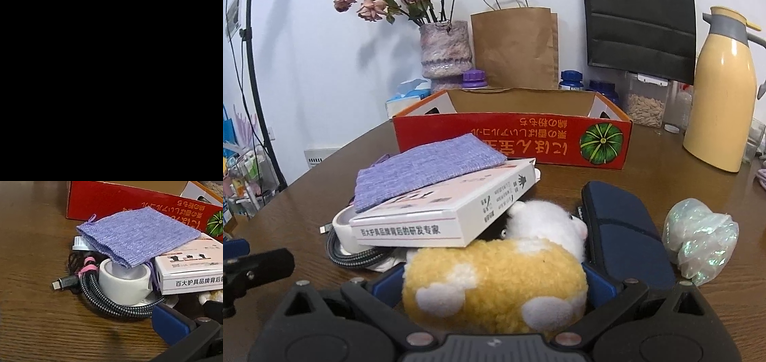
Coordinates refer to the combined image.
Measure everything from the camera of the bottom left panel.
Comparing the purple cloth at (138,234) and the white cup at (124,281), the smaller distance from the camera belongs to the white cup.
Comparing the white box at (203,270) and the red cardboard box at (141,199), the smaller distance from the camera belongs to the white box.
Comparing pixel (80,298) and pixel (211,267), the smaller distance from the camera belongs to pixel (211,267).
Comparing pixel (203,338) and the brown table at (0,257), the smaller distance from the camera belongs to pixel (203,338).
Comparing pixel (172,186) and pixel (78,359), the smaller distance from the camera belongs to pixel (78,359).
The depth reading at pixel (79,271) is 246 mm.
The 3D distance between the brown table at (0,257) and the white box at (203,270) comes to 218 mm.
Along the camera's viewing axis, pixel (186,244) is 279 mm out.
